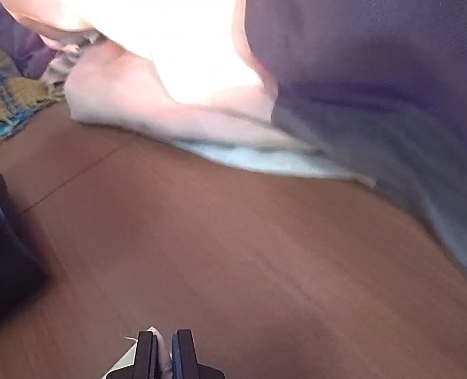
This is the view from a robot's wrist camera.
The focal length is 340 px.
**Camera-to-spot at x=101, y=27 range?**
29.7 cm

**Could you estimate how far the spot at x=406, y=280 is from the camera?**
19.4 cm

**Give the depth of the spot at x=150, y=85 relative to the camera.**
36.6 cm

**Which sits further from the lens, the spot at x=91, y=39 or the spot at x=224, y=209?**
the spot at x=91, y=39

**From this vantage point, how far off is the spot at x=406, y=10?**
11.5 cm

